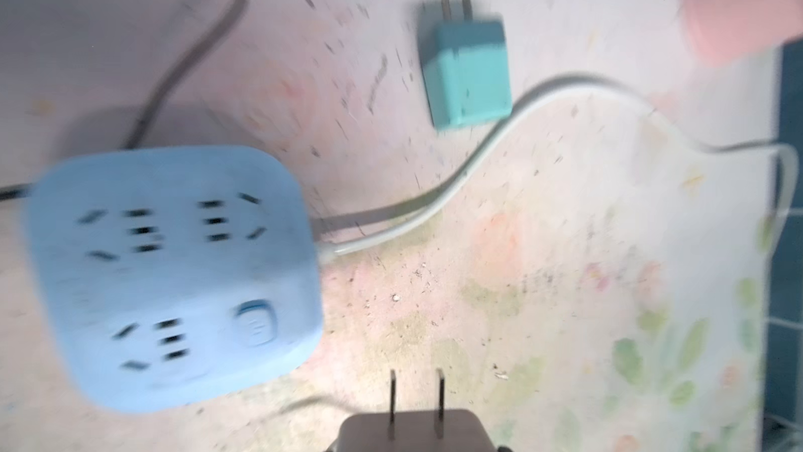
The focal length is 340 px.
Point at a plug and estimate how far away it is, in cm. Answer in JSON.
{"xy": [464, 59], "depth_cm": 17.1}
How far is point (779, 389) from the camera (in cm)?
41.3
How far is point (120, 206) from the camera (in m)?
0.127
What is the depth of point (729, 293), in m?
0.329
